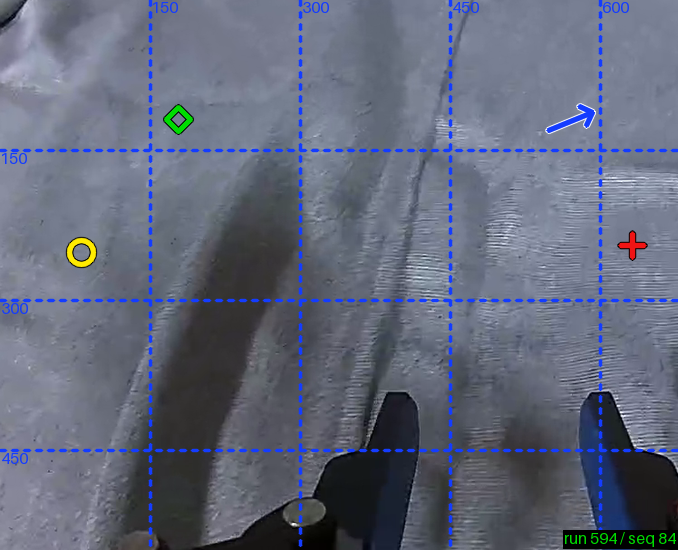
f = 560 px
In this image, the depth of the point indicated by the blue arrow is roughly 22.6 cm.
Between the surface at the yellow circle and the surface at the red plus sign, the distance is 20.9 cm.
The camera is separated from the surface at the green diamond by 23.4 cm.
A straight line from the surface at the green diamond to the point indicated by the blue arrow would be 18.5 cm long.
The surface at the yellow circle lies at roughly 20.0 cm from the camera.
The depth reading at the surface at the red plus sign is 18.6 cm.
